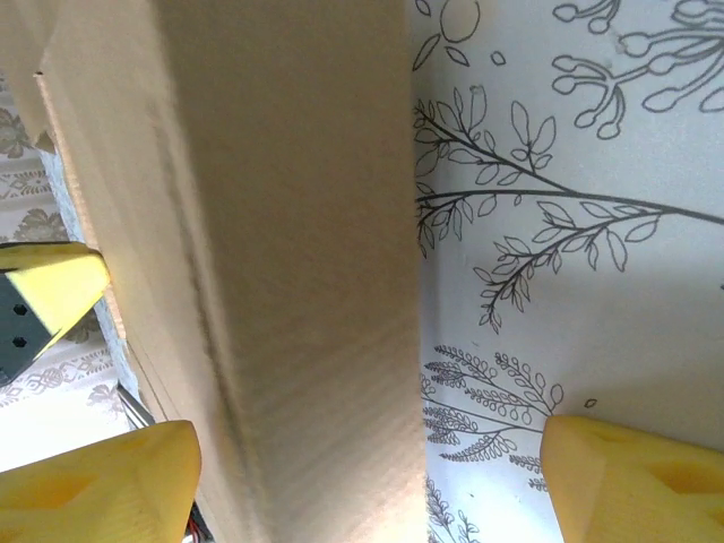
1. the depth at point <20, 451> (mm)?
Estimated at 634 millimetres.
2. Next, the distance between point <669, 386> and point <20, 451>. Give it in mm.
Looks like 822 millimetres.
3. So how far away from us is point <481, 218> in this picture (mm)?
Maybe 93 millimetres.
4. Which is further off, point <699, 172> or point <531, 320>?
Point <531, 320> is further away.
5. If I'm looking through this camera, how far away is point <669, 386> (mm)?
The depth is 74 millimetres.
6. What's the camera's distance to point <687, 341> (mm)?
Maybe 70 millimetres.
